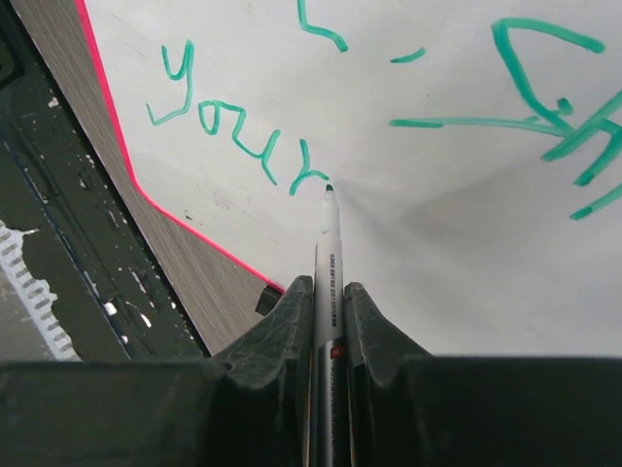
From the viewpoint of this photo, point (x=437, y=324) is 23.3 cm away.
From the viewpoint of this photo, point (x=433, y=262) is 19.5 cm away.
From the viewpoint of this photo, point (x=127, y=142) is 27.7 cm away.
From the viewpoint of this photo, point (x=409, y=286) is 22.1 cm away.
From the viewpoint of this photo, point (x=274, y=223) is 25.1 cm away.
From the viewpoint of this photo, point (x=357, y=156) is 17.3 cm away.
